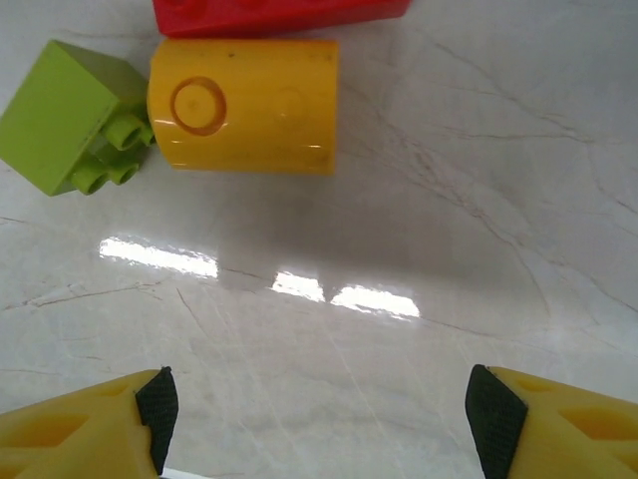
Q1. With x set to the red lego at (180,17)'s center column, would img[:, x:] contain the green brick at (76,132)'s center?
a) no
b) yes
A1. a) no

Q2. To slide the green brick at (76,132) away from the studded yellow block at (237,105), which way should I push it, left or right, from the camera's view?
a) right
b) left
A2. b) left

